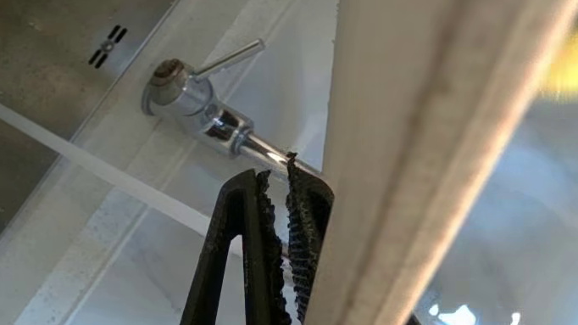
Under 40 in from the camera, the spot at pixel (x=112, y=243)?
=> yes
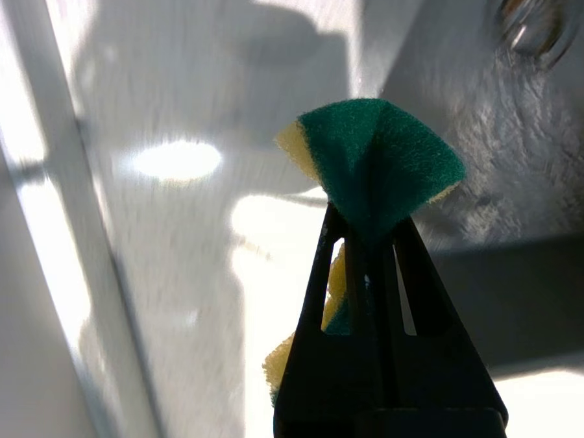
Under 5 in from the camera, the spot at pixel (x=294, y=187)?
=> no
